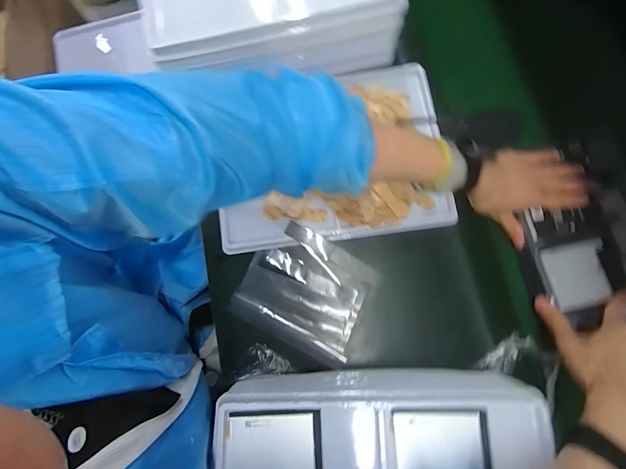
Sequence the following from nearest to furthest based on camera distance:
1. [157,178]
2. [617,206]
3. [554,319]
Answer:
[157,178], [554,319], [617,206]

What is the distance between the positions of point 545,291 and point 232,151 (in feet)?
1.37

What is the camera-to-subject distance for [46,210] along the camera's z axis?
19.6cm

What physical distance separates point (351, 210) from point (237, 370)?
0.26 meters

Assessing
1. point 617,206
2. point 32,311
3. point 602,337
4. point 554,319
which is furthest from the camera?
point 617,206

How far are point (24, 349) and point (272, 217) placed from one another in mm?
305

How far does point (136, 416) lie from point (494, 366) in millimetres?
397

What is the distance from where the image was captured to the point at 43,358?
18.6cm

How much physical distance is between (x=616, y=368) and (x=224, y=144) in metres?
0.42

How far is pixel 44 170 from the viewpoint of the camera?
0.19 meters

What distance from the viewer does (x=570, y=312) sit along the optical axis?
431 millimetres

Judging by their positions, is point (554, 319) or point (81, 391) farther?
point (554, 319)

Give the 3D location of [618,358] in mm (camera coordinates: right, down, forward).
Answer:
(309, 126, 335)

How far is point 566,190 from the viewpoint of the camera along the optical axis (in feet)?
1.46

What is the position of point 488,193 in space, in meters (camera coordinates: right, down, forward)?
(0.202, -0.047, 0.381)

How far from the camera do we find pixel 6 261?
17.7cm

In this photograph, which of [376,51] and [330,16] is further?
[376,51]

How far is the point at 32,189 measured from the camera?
189 millimetres

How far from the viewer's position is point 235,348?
1.427 feet

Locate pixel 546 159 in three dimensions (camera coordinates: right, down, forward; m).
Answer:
(0.313, -0.101, 0.445)

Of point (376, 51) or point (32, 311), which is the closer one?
point (32, 311)

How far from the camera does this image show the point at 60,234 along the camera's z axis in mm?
214

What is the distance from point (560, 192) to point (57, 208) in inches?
21.37
